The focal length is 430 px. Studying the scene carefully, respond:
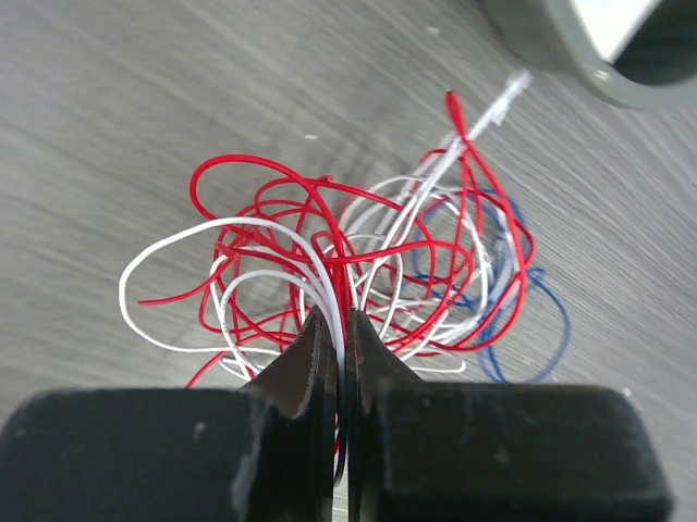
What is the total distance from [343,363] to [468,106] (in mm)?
163

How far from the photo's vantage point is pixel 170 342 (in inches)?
7.96

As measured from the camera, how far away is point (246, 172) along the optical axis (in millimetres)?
187

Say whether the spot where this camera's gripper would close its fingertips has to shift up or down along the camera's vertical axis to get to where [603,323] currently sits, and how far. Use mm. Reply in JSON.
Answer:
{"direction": "down", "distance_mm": 24}

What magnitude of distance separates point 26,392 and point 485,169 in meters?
0.236

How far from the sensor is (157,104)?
168 mm

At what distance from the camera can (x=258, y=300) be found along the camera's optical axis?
0.209 m

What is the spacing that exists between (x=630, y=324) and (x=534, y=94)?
189 mm

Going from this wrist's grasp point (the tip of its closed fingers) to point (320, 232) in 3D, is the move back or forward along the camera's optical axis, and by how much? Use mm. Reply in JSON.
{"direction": "forward", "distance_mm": 49}

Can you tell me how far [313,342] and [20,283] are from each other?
5.66 inches

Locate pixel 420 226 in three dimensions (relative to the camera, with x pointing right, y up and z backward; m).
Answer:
(0.036, 0.019, -0.217)

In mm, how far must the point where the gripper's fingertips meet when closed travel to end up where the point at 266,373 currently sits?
66

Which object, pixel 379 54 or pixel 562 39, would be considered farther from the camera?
pixel 379 54

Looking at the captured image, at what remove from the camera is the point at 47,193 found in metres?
0.166

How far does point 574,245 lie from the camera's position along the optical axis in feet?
0.856

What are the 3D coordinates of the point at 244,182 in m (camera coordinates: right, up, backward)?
(-0.046, 0.036, -0.188)

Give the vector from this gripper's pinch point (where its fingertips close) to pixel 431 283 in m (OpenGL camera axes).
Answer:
(0.046, 0.008, -0.072)

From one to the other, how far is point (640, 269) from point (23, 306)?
0.352m

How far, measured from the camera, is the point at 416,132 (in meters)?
0.205

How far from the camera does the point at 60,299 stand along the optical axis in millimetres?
181

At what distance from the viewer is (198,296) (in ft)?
0.653

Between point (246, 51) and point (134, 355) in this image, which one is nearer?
point (246, 51)

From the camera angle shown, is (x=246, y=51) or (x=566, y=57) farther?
(x=246, y=51)

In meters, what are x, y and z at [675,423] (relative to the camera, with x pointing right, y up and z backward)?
(0.282, -0.139, -0.366)

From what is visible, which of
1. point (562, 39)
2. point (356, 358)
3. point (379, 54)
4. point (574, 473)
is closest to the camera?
point (574, 473)

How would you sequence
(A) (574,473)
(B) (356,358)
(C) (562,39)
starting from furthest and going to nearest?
1. (C) (562,39)
2. (B) (356,358)
3. (A) (574,473)

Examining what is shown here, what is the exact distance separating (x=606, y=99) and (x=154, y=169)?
0.180m
